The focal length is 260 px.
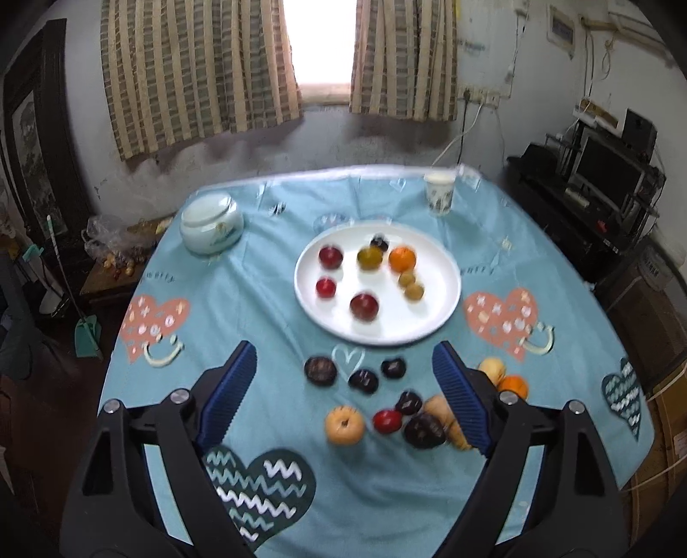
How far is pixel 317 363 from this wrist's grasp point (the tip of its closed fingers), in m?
0.20

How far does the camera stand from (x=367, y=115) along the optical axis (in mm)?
1007

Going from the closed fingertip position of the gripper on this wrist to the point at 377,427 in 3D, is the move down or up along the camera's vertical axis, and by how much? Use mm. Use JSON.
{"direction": "down", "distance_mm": 135}

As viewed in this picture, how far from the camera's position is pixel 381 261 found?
16.76 inches

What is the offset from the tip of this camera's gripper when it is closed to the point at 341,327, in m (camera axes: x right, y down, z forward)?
(-0.003, 0.042, 0.226)

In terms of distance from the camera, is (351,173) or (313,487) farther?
(351,173)

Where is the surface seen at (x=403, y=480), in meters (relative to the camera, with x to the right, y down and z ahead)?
(0.066, 0.226, 0.215)

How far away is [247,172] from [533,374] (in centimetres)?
125.0

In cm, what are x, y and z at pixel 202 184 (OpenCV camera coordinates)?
(-67.5, -42.1, 109.0)

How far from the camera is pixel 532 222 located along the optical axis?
544mm

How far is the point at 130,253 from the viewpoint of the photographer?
0.85m

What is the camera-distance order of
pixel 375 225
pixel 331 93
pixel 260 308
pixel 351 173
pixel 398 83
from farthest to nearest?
1. pixel 331 93
2. pixel 398 83
3. pixel 351 173
4. pixel 375 225
5. pixel 260 308

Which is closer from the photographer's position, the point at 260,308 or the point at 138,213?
the point at 260,308

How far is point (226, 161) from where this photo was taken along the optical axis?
1.05 meters

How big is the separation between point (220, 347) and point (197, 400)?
0.30m

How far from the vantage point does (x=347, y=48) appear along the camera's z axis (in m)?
0.80

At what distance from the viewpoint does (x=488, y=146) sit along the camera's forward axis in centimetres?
112.2

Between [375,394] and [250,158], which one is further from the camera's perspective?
[250,158]

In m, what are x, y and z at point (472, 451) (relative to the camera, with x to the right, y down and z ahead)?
(0.153, 0.212, 0.230)

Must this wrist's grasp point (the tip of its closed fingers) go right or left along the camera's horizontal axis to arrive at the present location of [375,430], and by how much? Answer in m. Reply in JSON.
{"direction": "right", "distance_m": 0.037}

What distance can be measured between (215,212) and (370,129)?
0.88 metres

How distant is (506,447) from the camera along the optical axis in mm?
51

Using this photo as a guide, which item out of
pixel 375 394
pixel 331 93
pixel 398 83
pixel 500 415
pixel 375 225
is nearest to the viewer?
pixel 500 415

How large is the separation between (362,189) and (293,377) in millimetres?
477

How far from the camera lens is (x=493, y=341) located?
336mm

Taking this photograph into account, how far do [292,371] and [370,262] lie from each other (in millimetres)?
206

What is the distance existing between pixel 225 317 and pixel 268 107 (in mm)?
835
